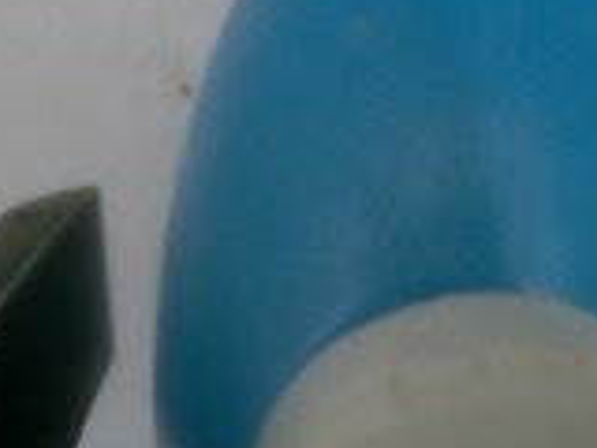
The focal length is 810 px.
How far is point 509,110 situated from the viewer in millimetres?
52

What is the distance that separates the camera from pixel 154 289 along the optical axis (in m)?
0.24

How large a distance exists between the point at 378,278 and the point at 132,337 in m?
0.20

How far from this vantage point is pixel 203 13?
21.7 centimetres

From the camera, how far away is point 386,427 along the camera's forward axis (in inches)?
1.49

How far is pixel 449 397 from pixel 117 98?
0.20 metres

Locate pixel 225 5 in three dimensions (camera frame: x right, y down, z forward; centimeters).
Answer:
(-1.9, -5.8, 21.6)

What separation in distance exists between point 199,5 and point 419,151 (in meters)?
0.18

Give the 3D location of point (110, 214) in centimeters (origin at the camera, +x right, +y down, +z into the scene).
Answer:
(-5.4, -0.3, 23.3)

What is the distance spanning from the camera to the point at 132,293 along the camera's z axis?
0.24 m

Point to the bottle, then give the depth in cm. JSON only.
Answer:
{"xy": [453, 143], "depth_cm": 5.2}

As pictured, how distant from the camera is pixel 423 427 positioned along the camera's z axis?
0.124 ft

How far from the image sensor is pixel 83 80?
222 millimetres

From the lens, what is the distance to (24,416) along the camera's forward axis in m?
0.08
